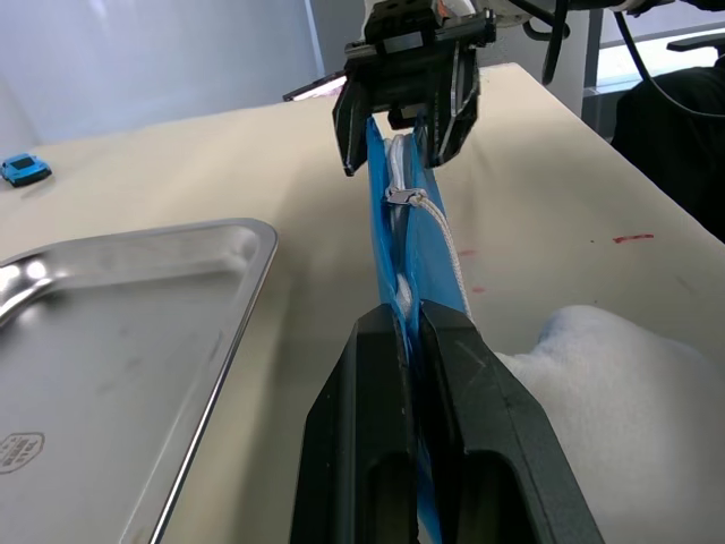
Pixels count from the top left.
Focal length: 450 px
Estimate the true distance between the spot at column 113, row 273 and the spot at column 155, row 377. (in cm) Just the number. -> 13.1
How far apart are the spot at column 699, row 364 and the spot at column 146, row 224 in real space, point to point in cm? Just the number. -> 38.4
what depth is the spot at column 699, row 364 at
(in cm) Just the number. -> 16.0
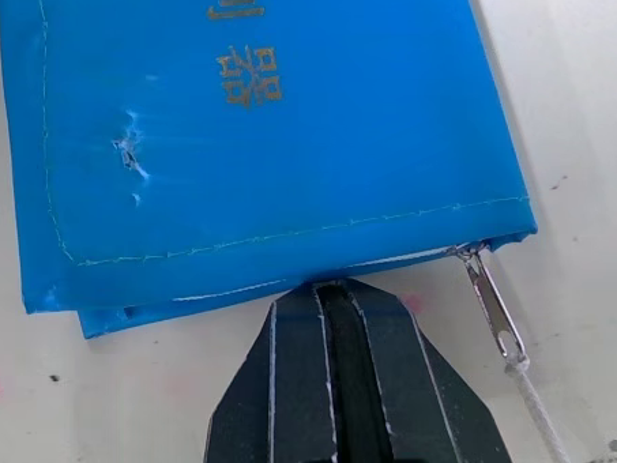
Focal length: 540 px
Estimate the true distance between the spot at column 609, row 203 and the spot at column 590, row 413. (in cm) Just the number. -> 4.1
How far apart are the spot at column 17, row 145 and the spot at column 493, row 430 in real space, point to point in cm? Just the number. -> 8.1
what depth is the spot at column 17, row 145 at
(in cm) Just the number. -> 8.5
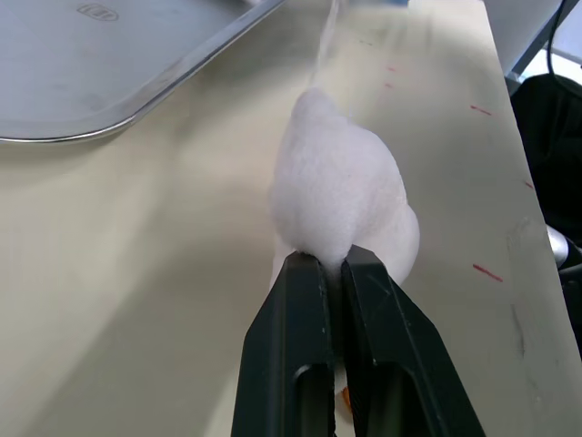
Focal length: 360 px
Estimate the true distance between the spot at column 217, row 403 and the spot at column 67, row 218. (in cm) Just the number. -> 9.1
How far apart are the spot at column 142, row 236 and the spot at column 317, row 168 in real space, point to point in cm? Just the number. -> 8.9
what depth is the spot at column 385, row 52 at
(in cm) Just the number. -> 33.8
